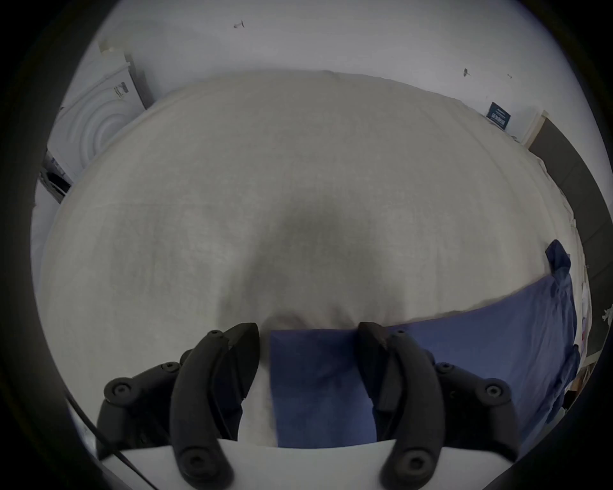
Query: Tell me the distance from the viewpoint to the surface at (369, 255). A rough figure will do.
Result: 0.12 meters
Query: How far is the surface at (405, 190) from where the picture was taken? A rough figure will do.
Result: 0.15 meters
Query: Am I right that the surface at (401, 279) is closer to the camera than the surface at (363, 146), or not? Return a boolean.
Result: True
